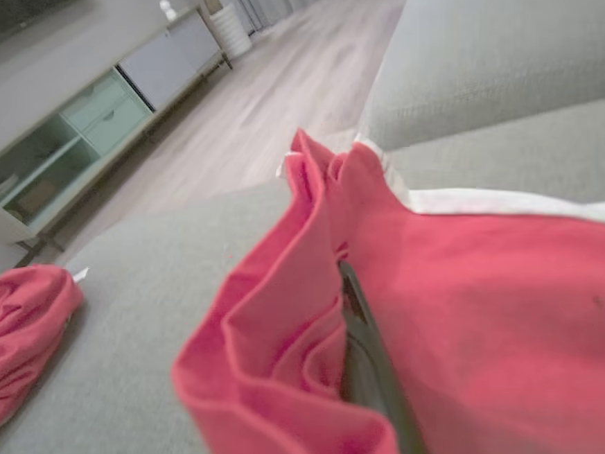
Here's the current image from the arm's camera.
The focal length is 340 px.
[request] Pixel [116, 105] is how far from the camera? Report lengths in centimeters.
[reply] Depth: 200.0 centimeters.
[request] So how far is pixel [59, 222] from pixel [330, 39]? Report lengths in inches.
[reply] Roughly 74.8 inches.
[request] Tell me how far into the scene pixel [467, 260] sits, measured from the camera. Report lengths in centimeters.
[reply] About 13.0 centimeters.
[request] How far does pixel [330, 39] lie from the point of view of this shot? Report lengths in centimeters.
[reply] Looks like 206.5 centimeters.
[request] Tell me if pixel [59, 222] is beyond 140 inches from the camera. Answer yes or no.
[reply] no
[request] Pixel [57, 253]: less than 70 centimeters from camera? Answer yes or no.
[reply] no
